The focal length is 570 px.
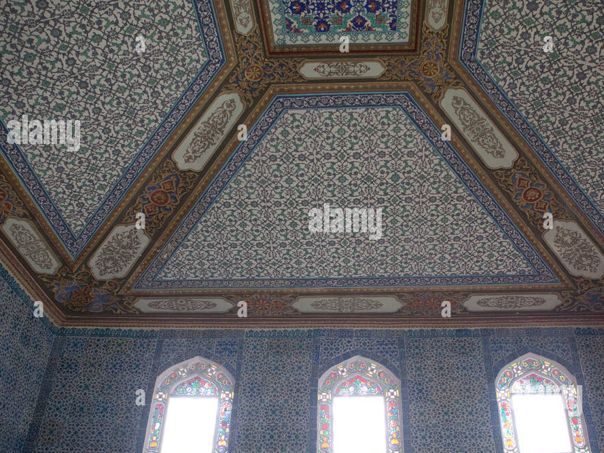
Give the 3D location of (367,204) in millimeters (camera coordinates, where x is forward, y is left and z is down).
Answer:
(5441, -634, -214)

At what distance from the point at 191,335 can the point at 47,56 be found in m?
3.16

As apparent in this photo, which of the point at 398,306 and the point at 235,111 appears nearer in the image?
the point at 235,111

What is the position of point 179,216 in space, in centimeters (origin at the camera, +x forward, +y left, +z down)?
(559, 117, -9)

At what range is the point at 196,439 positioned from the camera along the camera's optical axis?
18.4ft

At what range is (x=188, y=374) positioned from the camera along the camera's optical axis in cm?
607

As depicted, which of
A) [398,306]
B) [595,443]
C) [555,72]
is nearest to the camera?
[555,72]

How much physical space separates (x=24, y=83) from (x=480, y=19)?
11.2ft

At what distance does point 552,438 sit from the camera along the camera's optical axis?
17.2ft

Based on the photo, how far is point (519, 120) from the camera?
4.70m

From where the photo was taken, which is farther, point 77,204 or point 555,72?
point 77,204

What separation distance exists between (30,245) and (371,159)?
10.6 feet

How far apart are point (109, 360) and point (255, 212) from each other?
2.29 m

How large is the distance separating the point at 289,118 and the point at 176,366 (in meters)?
2.91

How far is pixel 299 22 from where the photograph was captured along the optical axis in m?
4.63

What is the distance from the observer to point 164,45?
14.8ft

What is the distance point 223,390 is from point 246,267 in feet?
4.28

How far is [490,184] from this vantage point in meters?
5.15

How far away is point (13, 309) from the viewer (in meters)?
5.56

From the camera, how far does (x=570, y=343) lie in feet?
18.8

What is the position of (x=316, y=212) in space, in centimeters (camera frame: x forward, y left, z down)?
(553, -15, -14)

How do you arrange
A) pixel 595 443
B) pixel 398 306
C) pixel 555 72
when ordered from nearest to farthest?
pixel 555 72, pixel 595 443, pixel 398 306
